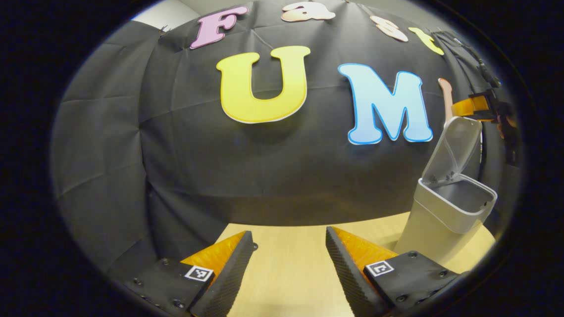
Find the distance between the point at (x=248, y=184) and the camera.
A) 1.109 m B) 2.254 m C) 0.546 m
C
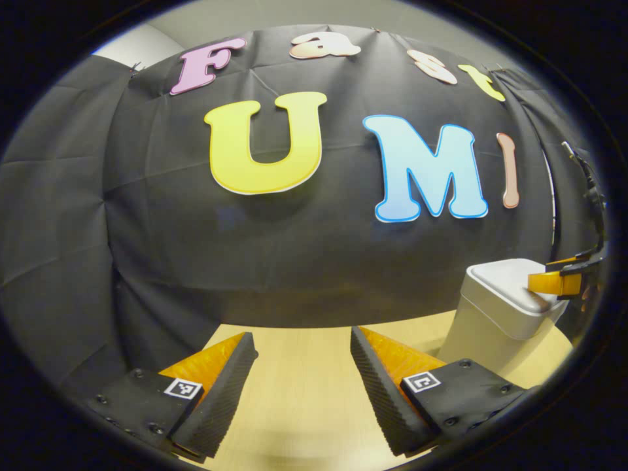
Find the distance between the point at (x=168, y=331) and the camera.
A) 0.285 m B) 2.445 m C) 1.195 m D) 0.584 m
D
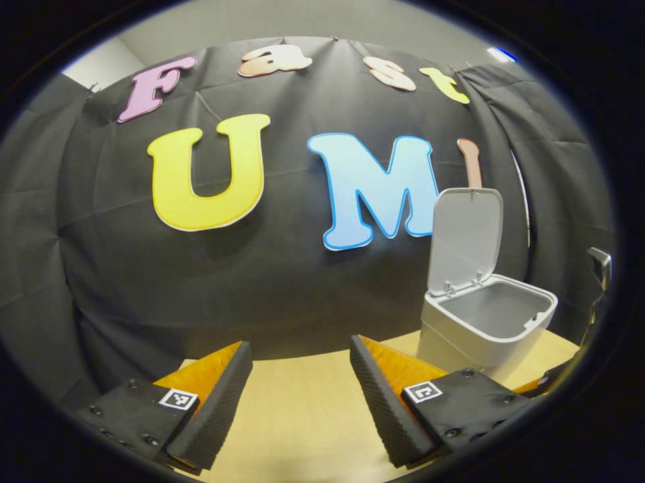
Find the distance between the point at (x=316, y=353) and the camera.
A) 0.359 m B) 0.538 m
B
